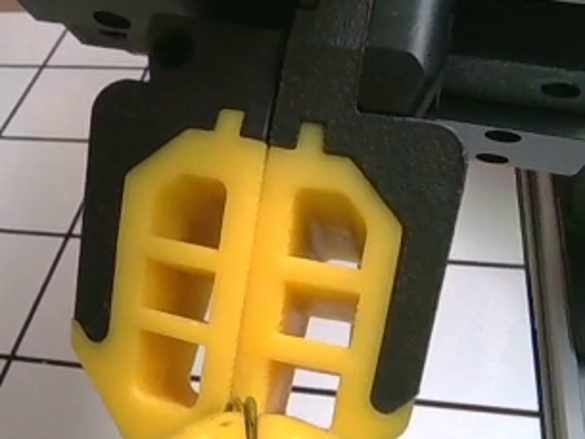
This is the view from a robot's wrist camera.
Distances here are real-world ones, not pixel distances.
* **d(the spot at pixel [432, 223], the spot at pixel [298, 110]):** 2.4 cm
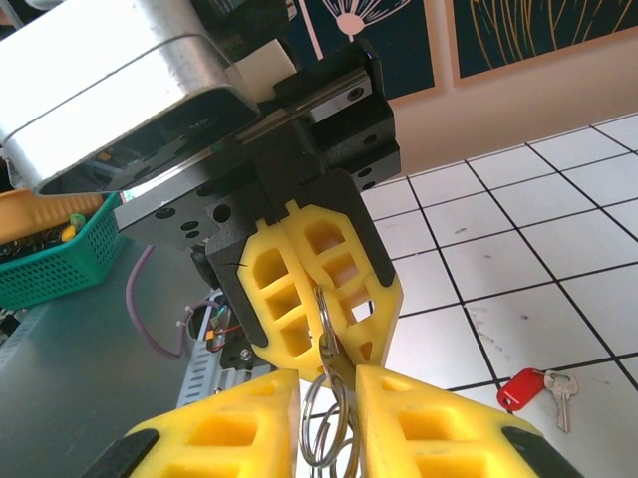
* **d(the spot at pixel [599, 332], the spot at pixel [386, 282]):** 34.1 cm
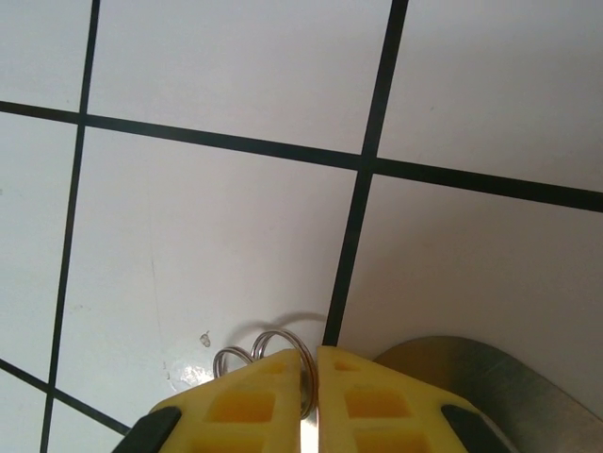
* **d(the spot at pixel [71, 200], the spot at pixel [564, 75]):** 14.7 cm
